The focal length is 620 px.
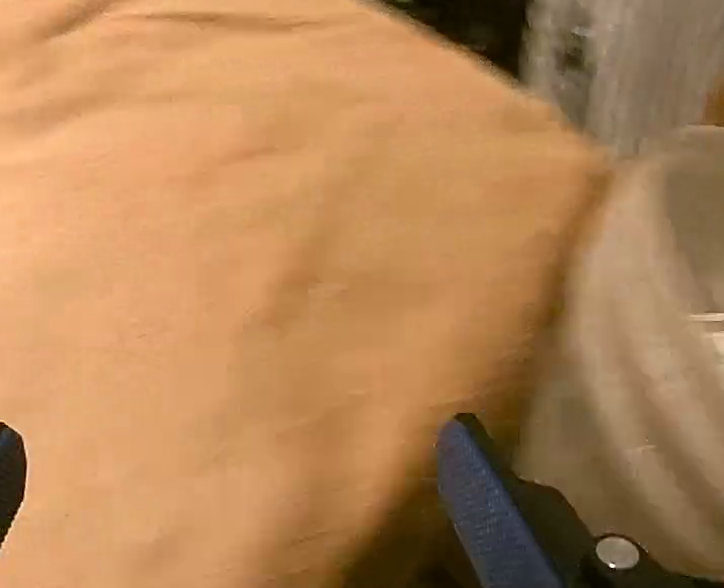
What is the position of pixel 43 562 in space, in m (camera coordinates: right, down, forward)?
(-0.095, 0.086, 0.161)

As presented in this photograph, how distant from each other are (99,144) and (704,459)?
290 mm

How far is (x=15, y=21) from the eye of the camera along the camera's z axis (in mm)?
303

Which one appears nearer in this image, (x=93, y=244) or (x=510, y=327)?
(x=93, y=244)

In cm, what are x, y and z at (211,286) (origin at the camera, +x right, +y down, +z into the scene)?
(-5.6, -0.3, 22.7)

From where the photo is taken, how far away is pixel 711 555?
0.718ft

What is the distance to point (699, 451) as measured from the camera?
0.704ft

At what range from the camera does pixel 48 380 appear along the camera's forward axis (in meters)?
0.192

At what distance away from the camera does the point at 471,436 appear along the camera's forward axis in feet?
0.367

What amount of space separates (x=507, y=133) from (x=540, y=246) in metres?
0.074

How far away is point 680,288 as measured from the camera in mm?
232

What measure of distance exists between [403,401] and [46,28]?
28.4 centimetres

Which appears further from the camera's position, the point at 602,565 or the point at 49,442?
the point at 49,442

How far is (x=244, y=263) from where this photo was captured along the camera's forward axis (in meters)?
0.236

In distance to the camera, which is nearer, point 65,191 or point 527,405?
point 65,191

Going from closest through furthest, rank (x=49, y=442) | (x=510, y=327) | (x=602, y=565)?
(x=602, y=565) → (x=49, y=442) → (x=510, y=327)

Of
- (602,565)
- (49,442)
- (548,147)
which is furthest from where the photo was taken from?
(548,147)

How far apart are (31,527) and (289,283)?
0.423ft

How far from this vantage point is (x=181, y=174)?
25.4 centimetres

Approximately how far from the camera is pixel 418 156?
29.2cm

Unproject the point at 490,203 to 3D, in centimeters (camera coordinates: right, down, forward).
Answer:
(6.2, -4.2, 28.7)

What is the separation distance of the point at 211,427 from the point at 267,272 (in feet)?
0.217

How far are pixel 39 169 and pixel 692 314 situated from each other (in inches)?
11.04
